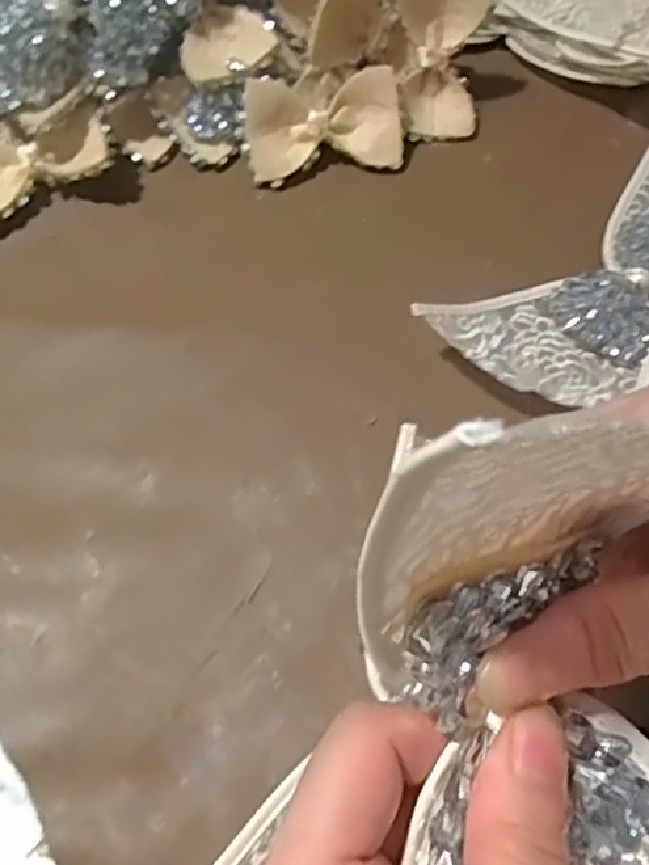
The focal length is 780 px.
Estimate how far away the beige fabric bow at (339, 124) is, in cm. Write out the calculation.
Edges: (244, 135), (400, 117)
Actual size ≈ 8.6 cm
Apparent size = √((400 − 244)² + (135 − 117)²) = 157 px
Depth = focal length × actual size / apparent size = 780 × 8.6 / 157 = 42.7 cm
